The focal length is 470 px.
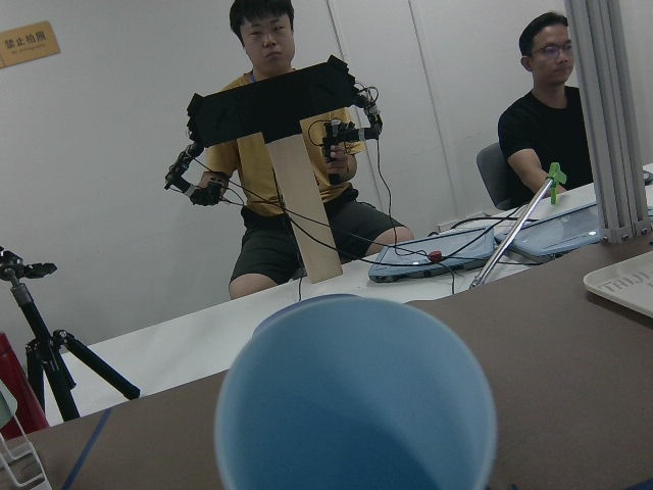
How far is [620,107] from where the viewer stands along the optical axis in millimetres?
661

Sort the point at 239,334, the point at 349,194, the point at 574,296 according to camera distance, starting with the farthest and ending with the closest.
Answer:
the point at 349,194 > the point at 239,334 > the point at 574,296

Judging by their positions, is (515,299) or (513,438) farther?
(515,299)

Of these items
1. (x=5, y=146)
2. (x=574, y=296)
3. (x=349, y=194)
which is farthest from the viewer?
(x=5, y=146)

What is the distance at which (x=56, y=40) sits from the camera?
2.19 m

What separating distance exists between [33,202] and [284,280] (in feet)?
5.14

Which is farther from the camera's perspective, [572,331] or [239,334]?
[239,334]

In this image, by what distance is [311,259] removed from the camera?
1273 mm

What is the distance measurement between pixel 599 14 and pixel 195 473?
751 mm

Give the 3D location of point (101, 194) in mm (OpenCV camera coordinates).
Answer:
(-1123, -265, 2362)

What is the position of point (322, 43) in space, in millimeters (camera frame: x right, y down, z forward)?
(-21, -1040, 2415)

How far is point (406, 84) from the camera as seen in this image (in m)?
2.53

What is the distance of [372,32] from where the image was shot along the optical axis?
2446 mm

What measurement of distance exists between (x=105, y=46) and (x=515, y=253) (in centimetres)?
211.3

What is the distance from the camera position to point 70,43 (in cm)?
220.3

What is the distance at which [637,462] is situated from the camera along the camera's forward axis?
0.34 metres

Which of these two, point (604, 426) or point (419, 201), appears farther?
point (419, 201)

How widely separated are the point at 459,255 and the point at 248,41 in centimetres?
107.2

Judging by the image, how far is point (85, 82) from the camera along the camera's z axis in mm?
2246

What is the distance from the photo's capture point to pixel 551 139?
6.030 feet

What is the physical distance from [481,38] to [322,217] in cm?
187.0

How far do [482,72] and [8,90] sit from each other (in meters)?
2.37

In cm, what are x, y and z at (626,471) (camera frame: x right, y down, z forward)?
(21.1, 15.7, 33.2)
